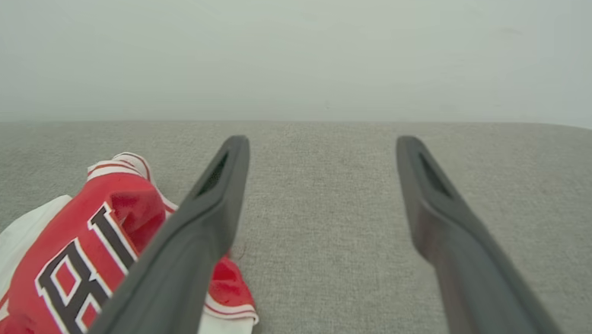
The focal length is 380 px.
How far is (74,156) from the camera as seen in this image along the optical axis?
422 mm

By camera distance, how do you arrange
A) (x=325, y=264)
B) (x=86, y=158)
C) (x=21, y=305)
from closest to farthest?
(x=21, y=305), (x=325, y=264), (x=86, y=158)

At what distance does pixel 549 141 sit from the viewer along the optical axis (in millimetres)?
404

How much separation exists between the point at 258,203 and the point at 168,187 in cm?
9.1

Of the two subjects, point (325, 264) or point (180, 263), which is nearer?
point (180, 263)

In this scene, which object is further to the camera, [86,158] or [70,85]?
[70,85]

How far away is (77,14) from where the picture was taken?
57.6cm

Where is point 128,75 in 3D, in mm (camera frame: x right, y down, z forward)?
(-283, -155, 625)

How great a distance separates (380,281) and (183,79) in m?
0.486

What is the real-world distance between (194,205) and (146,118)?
64.0cm

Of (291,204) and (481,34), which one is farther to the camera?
(481,34)

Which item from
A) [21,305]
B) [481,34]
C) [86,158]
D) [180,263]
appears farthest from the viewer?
[481,34]

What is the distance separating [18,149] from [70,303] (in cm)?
35.9

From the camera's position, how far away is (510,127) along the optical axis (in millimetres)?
436

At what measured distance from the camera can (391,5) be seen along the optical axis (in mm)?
514

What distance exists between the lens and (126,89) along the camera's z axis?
2.107 feet

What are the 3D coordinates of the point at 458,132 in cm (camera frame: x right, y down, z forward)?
(19.3, -4.1, 42.8)

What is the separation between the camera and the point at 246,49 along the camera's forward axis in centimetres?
57.6

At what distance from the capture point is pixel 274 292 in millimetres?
264

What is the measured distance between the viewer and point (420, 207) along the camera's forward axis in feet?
0.274

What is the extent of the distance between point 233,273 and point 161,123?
294 mm

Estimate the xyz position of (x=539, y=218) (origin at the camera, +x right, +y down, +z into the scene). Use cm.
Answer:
(20.5, 4.4, 30.5)

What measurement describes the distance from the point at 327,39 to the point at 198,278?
527mm
